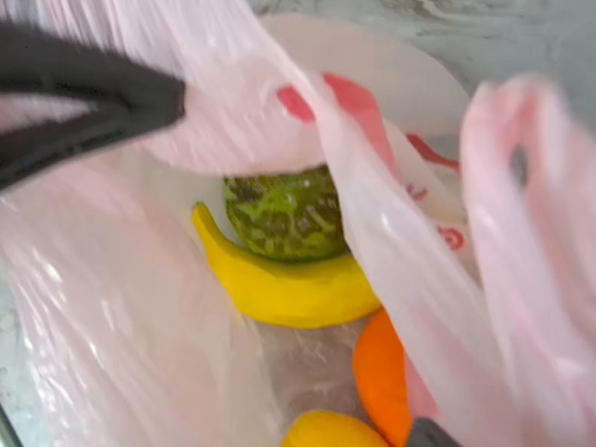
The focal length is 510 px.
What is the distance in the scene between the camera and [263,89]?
0.392 feet

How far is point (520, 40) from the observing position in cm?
35.6

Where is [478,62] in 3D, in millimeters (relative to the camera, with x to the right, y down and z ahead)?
(110, -99, 356)

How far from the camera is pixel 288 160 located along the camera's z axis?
14.6 centimetres

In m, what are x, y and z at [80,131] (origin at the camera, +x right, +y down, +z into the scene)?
(-0.053, -0.021, 0.113)

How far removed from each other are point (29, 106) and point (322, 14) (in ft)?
1.014

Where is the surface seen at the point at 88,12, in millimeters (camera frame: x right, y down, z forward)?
(-44, -41, 96)

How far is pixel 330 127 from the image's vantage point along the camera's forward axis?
12.1cm

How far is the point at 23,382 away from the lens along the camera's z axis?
337 mm

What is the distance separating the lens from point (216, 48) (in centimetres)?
10.6

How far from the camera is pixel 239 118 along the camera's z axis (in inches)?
5.07

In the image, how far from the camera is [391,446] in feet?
0.819

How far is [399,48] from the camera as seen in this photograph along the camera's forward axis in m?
0.365

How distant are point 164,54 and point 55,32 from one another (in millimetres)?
24
